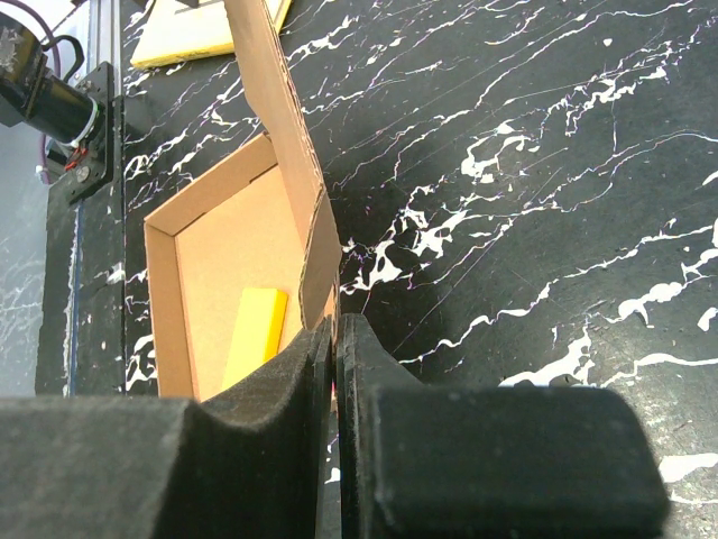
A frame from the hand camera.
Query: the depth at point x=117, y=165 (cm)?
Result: 47.7
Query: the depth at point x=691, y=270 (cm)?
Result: 20.1
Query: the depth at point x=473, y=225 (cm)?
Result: 25.8
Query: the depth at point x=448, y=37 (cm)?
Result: 31.1
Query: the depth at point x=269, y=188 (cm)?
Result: 34.4
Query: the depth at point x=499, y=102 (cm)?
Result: 27.5
